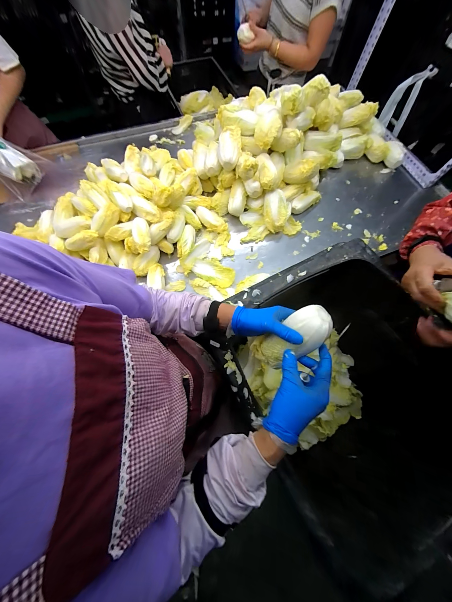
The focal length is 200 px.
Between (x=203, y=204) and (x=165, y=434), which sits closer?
(x=165, y=434)

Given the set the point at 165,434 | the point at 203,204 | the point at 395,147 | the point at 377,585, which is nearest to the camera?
the point at 165,434

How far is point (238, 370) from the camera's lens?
47.8 cm

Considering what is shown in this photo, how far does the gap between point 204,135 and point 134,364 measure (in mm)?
1051

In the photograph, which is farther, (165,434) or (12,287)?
(165,434)

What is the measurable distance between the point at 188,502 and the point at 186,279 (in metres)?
0.603

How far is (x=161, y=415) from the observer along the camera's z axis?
0.246m

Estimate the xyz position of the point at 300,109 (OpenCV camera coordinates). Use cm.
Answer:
(27.0, -69.7, 72.4)

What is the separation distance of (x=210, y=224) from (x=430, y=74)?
1519 mm

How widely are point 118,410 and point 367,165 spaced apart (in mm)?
1447

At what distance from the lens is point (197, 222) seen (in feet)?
2.612

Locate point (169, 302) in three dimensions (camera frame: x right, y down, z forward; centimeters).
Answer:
(-11.8, 0.4, 41.5)

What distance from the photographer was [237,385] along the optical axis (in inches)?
18.33

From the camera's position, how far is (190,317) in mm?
398

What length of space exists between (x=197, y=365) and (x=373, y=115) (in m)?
1.482

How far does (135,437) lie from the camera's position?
210mm

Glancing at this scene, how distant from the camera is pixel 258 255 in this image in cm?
79.0

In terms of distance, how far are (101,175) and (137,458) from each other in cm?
98.8

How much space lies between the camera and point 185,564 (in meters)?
0.256

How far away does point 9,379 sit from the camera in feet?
0.498

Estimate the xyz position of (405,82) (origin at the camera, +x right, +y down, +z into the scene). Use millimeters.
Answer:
(995, -1208, 1102)

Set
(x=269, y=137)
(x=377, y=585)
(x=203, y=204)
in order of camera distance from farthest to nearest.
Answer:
1. (x=203, y=204)
2. (x=269, y=137)
3. (x=377, y=585)
